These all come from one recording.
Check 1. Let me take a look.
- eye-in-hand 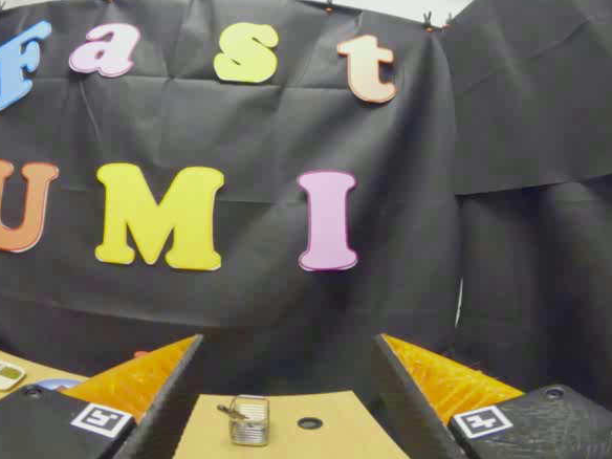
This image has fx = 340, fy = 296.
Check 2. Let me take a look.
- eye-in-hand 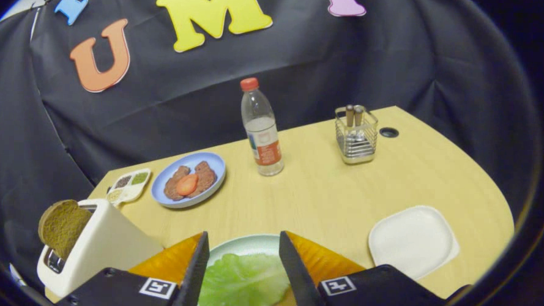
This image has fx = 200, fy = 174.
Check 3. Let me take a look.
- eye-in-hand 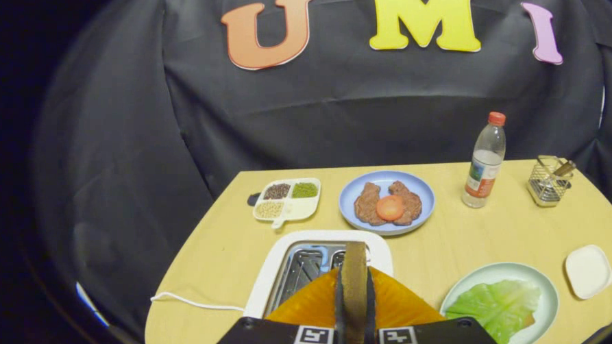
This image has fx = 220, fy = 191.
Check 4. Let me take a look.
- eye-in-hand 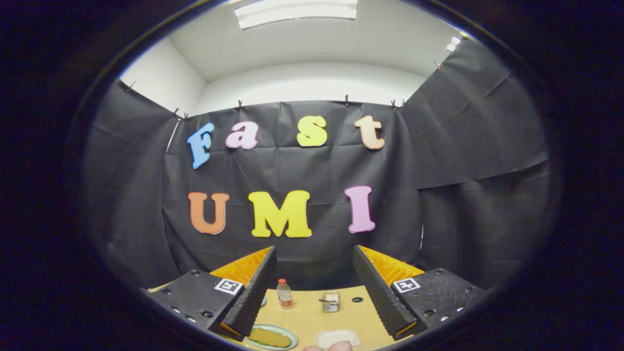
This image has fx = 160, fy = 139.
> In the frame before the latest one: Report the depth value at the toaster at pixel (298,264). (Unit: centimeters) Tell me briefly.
20.2 cm.
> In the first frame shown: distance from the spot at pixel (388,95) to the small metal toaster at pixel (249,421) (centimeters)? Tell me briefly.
Best guess: 107.2 cm.
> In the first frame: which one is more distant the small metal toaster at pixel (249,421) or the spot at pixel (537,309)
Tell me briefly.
The spot at pixel (537,309) is farther.
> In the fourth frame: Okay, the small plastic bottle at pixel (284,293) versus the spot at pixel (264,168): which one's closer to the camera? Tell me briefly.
Going with the small plastic bottle at pixel (284,293).
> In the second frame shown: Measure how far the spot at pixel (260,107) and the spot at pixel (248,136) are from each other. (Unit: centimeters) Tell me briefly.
Close to 7.5 cm.
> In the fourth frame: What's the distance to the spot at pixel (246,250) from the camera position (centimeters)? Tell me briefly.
Roughly 79.1 cm.
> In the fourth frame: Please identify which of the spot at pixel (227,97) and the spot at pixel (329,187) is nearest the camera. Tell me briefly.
the spot at pixel (329,187)
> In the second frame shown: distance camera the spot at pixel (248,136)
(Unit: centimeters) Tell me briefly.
Somewhere near 39.7 cm.
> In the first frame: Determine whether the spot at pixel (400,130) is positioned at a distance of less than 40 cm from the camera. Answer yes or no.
No
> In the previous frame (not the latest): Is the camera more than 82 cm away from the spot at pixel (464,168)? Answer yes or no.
No
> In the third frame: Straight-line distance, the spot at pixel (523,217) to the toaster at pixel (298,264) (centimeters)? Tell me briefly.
Estimated: 47.3 cm.
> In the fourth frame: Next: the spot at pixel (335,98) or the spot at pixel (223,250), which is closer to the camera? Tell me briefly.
Looks like the spot at pixel (223,250).
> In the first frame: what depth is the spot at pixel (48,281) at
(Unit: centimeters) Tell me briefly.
75.2 cm, roughly.
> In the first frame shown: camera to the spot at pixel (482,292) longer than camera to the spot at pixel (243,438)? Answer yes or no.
Yes
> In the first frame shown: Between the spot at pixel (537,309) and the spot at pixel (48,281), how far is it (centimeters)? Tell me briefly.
Looks like 129.3 cm.
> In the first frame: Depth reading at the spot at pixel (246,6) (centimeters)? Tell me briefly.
88.7 cm.
